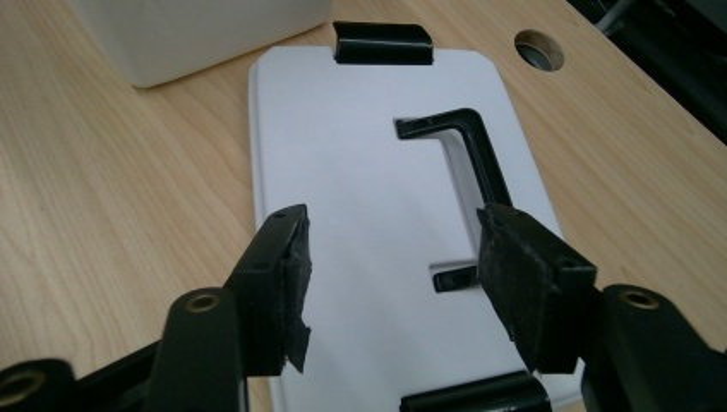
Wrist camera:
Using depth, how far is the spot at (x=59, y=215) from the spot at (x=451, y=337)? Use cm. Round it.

22 cm

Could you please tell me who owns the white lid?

I'm sorry, but the photo can't tell me who owns it.

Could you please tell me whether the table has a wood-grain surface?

Yes, it does.

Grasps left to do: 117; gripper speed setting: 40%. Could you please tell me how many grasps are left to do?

117 grasps.

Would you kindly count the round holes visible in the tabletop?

One hole.

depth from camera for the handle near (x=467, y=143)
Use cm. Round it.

23 cm

